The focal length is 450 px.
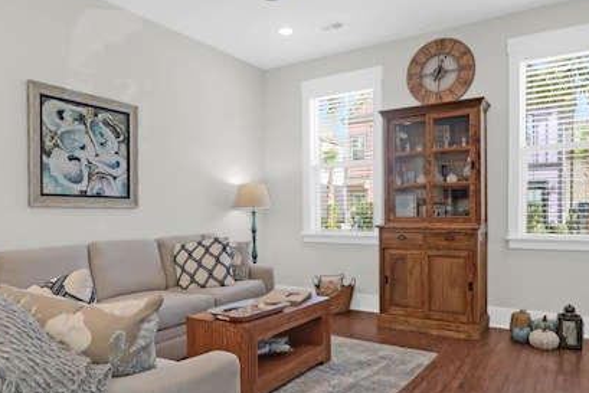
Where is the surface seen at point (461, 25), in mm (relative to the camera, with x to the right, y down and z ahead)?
(1558, -1585, 4299)

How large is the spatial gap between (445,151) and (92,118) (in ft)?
9.83

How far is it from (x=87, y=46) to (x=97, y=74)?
21 centimetres

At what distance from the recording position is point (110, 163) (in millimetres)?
3854

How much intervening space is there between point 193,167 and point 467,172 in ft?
8.63

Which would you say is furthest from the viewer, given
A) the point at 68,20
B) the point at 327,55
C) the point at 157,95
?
the point at 327,55

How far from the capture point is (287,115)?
17.8 feet

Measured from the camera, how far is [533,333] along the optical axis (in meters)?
3.41

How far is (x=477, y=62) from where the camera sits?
4.22 meters

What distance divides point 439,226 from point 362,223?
1.13 m

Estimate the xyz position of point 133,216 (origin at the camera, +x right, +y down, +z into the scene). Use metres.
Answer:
(-1.43, 0.19, 4.06)

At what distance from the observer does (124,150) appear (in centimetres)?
397

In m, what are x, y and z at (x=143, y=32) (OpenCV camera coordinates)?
(-1.34, -1.45, 4.18)

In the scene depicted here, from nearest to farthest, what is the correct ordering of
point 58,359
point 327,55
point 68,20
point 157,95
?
point 58,359 < point 68,20 < point 157,95 < point 327,55

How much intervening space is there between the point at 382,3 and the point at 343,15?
0.38 metres

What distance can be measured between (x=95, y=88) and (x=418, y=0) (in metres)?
2.74

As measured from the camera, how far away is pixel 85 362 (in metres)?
1.20

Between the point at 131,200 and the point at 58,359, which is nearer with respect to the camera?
the point at 58,359

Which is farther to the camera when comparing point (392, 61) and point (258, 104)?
point (258, 104)

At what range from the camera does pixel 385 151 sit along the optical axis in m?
4.34

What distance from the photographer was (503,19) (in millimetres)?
4107

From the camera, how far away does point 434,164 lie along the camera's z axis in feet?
13.5

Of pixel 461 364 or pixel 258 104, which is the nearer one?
pixel 461 364
